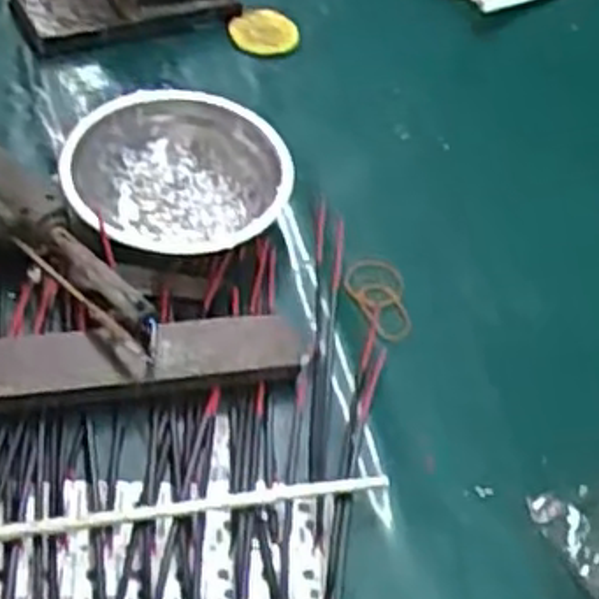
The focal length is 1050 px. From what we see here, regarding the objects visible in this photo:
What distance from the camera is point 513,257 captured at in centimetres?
67.0

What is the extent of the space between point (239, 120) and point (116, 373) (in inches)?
7.15

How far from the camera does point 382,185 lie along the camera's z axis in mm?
680

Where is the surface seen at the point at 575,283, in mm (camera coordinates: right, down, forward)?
(172, -10, 656)

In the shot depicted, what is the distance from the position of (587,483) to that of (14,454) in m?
0.287

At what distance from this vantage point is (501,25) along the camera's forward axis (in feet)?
2.517

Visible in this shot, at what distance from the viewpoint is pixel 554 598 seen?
507mm

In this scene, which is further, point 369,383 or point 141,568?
point 369,383

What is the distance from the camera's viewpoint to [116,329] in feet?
1.718

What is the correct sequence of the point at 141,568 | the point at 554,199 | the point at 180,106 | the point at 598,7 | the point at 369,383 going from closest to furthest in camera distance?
the point at 141,568
the point at 369,383
the point at 180,106
the point at 554,199
the point at 598,7

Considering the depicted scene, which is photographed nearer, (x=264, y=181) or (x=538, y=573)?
(x=538, y=573)

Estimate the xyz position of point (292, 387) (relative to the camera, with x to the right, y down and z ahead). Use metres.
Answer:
(-0.004, 0.046, 0.555)

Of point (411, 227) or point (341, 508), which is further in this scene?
point (411, 227)

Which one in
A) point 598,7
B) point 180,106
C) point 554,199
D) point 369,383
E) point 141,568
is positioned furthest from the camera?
point 598,7

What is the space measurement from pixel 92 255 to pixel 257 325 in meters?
0.094

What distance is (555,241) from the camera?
67.7 centimetres

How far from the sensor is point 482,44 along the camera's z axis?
75.6cm

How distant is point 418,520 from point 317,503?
5.3 centimetres

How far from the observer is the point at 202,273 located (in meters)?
0.577

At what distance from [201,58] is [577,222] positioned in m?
0.275

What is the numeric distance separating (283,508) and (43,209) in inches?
8.11

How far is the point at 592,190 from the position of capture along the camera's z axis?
27.91 inches

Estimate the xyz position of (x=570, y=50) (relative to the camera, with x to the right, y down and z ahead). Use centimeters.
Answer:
(20.2, -18.6, 78.2)
